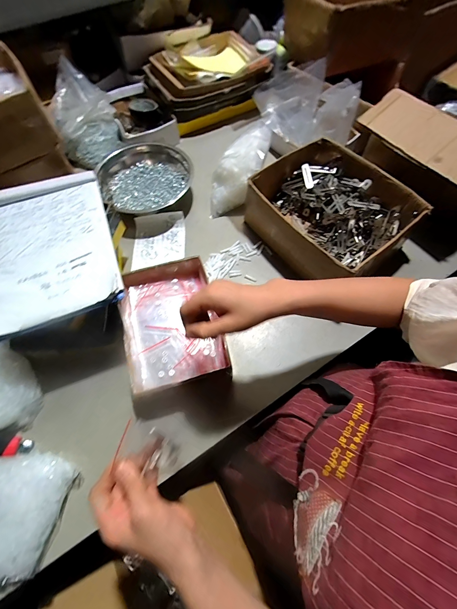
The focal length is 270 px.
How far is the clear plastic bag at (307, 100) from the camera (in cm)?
73.7
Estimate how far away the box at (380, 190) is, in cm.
62.1
